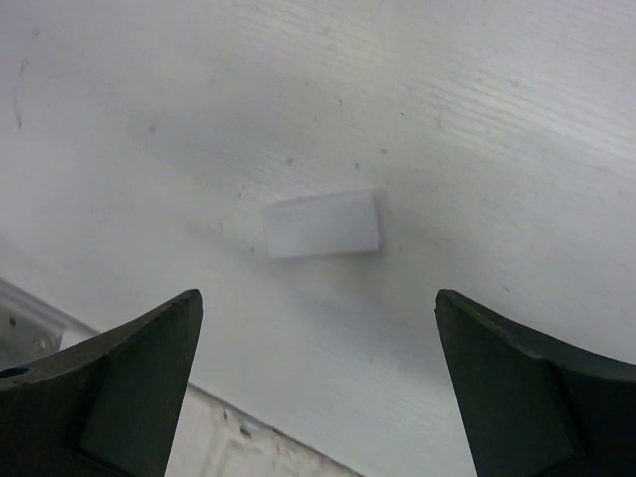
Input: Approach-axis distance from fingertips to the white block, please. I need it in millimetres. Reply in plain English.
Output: 65 millimeters or so.
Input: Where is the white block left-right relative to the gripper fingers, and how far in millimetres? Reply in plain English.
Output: Estimate: 2 millimeters left.
